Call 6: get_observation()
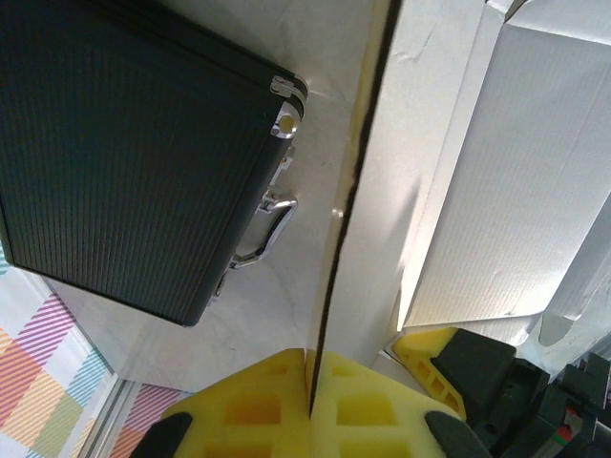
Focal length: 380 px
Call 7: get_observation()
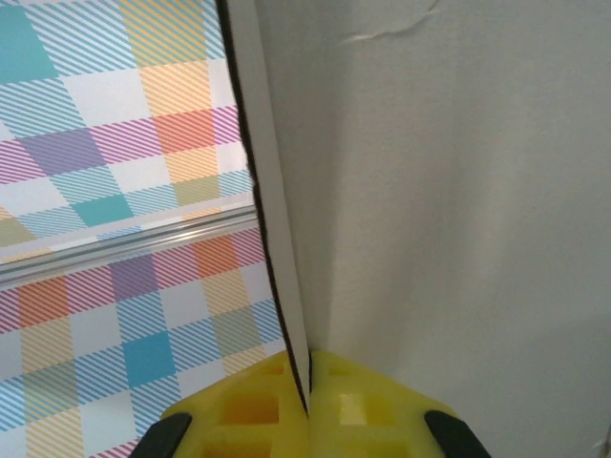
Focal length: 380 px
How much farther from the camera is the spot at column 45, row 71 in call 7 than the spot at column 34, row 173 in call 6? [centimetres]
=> 15 cm
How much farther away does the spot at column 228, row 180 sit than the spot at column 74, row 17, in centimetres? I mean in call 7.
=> 36 cm
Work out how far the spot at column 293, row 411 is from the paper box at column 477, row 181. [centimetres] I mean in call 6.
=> 20 cm
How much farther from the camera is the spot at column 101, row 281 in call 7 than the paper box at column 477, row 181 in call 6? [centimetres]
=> 55 cm
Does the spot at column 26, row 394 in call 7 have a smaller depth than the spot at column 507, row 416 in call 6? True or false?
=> False
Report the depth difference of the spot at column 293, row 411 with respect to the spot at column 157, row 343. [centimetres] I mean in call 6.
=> -54 cm
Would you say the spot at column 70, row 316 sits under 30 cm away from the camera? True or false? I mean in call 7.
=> False
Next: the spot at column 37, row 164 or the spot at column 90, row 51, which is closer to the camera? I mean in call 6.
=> The spot at column 90, row 51
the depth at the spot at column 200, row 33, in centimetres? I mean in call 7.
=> 45 cm
